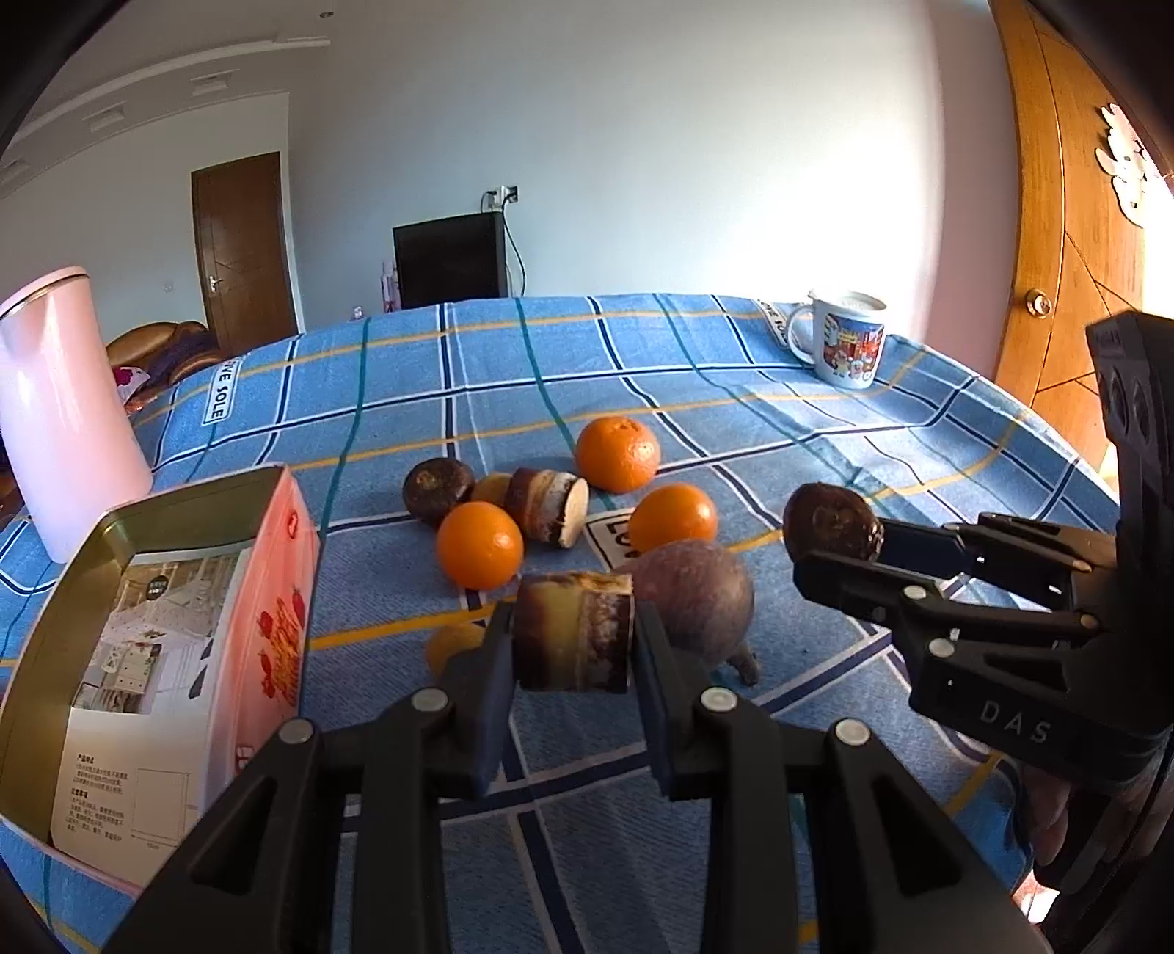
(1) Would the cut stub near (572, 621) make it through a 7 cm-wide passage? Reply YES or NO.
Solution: YES
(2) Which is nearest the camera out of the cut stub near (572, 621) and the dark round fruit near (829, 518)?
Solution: the cut stub
